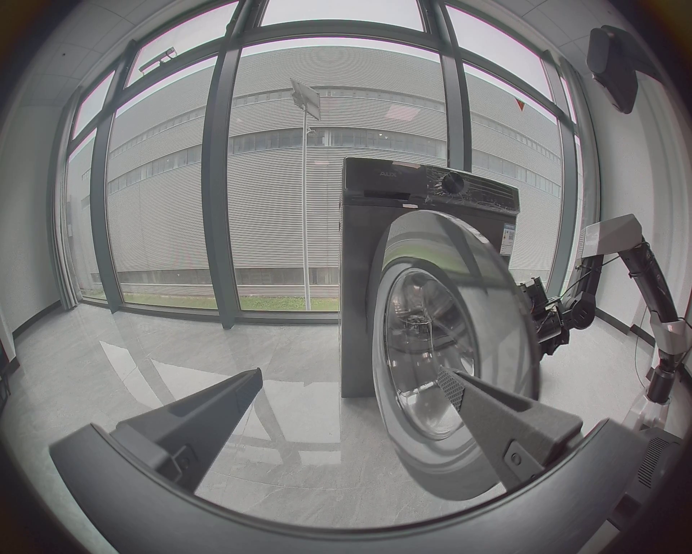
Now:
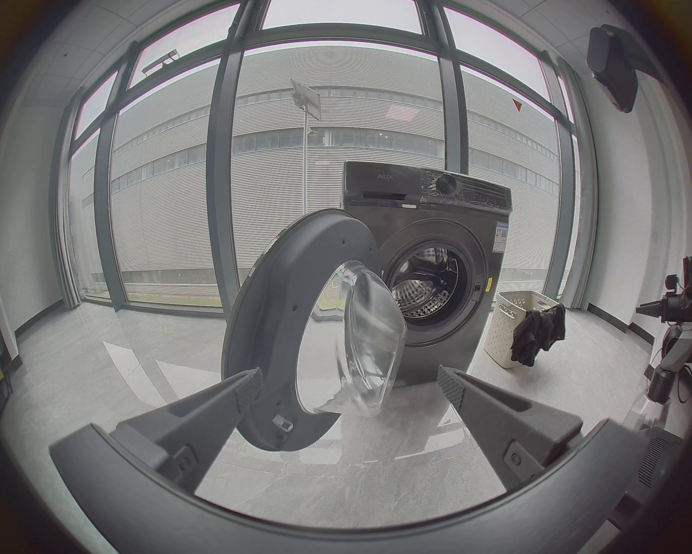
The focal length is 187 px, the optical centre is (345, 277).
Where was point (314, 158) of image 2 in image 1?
[314, 158]
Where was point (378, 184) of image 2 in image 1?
[380, 182]
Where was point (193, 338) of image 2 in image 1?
[189, 341]
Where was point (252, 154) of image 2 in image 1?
[251, 154]
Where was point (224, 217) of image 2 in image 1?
[222, 218]
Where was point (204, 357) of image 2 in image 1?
[200, 361]
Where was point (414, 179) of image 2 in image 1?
[419, 177]
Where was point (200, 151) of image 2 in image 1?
[198, 151]
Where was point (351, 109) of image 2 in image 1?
[351, 108]
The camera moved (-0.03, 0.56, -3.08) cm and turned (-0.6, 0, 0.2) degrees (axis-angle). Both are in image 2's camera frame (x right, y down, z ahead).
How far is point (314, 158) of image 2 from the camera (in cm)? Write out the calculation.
In image 1: (314, 158)
Lens distortion: too large to triangulate
Estimated depth ≈ 99.5 cm
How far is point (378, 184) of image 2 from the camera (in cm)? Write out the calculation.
In image 1: (380, 182)
Lens distortion: small
With the camera's turn undone = (380, 182) rotated by (0.6, 0, -0.2) degrees = (380, 179)
Shift in y = 179 − 184 = -5 px, too small to triangulate
Estimated depth ≈ 45.8 cm
